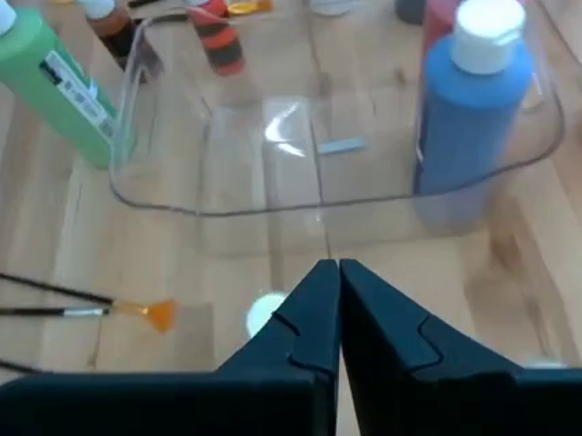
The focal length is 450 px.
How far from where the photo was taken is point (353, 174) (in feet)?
1.149

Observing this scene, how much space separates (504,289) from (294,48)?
28.5 centimetres

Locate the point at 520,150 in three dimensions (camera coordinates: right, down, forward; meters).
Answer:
(0.124, -0.037, 0.233)

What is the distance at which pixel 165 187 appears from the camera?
381mm

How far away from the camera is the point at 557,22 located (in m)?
0.378

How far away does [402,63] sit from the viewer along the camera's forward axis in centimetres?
39.1

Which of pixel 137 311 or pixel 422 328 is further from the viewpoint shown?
pixel 137 311

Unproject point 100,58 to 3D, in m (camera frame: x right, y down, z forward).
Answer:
(-0.200, -0.169, 0.469)

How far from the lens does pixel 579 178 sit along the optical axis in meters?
0.314

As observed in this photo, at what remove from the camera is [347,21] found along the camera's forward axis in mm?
427

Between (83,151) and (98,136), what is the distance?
26 mm

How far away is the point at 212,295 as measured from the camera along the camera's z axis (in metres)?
0.331

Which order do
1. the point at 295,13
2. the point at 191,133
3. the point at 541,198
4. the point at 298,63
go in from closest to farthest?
the point at 541,198 < the point at 191,133 < the point at 298,63 < the point at 295,13

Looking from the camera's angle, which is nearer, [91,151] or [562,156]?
[562,156]

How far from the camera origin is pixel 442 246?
12.35 inches

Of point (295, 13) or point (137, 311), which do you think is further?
point (295, 13)

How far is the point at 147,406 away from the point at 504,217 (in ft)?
1.063

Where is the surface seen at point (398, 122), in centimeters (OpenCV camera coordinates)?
(9.0, -7.9, 36.4)

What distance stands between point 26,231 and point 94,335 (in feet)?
0.406

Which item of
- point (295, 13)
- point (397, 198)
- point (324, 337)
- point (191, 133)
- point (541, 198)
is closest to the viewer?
point (324, 337)

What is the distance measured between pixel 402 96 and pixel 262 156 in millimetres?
130

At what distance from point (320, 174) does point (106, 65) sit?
271 millimetres

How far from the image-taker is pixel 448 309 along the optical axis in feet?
0.964
